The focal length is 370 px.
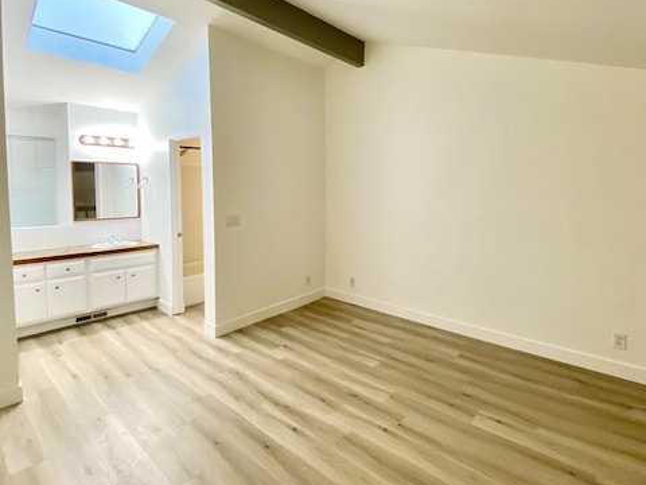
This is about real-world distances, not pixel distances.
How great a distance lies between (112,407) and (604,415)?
3297mm

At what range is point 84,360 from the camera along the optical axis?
3383mm

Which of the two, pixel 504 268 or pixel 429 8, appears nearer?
pixel 429 8

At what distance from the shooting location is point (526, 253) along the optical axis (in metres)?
3.20

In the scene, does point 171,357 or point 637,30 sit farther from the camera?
point 171,357

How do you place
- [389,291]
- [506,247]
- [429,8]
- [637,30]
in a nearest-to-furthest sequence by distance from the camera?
[637,30]
[429,8]
[506,247]
[389,291]

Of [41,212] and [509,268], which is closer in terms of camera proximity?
[509,268]

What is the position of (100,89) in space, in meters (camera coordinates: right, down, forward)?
(-2.44, -1.70, 4.08)

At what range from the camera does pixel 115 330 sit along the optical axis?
4.02m

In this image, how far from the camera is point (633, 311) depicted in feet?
9.00

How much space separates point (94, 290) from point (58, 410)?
68.0 inches

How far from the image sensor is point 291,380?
297cm

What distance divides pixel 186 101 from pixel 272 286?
2.18 m

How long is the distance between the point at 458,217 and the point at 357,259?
139 cm

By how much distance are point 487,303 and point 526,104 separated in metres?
1.86

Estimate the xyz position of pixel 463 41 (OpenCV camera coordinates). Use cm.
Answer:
(120, -171, 292)

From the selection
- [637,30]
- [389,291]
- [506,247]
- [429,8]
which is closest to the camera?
[637,30]

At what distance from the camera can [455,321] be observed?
12.3 ft

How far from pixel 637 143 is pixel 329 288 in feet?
11.6

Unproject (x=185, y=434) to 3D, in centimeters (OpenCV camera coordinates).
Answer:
(-83, 115, 241)

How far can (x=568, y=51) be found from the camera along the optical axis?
8.22ft

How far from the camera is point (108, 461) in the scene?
87.5 inches

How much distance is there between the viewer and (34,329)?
393 centimetres
